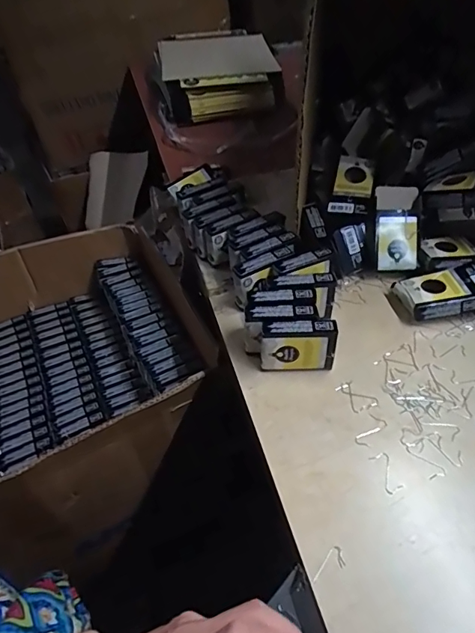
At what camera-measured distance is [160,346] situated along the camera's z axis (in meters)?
0.65

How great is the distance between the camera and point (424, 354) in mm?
471

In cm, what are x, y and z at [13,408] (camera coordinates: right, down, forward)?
(-32.7, 13.5, 65.7)

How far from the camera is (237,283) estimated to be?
1.633 feet

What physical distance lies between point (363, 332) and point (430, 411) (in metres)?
0.11

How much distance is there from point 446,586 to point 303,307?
0.25 meters

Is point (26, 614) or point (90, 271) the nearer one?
point (26, 614)

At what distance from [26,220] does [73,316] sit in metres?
0.84

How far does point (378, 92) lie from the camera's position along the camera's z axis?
63.9cm

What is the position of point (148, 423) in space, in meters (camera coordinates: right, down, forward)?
(-0.102, 0.122, 0.516)

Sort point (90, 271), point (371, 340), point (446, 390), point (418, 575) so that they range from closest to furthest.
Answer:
point (418, 575)
point (446, 390)
point (371, 340)
point (90, 271)

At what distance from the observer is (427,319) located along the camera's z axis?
49.0 cm

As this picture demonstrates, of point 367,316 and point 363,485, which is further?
point 367,316

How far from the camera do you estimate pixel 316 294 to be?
1.550ft

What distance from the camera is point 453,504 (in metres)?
0.36

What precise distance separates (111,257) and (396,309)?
49.2 centimetres

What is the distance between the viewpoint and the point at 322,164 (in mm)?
614

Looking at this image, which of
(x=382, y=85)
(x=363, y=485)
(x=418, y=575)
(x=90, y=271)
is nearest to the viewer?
(x=418, y=575)

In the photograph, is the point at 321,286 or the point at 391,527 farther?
the point at 321,286

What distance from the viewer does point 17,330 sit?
0.77 m

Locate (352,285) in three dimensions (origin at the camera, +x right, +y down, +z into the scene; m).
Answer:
(0.141, -0.038, 0.551)

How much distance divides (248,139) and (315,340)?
59.1cm

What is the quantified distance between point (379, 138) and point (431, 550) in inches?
18.95
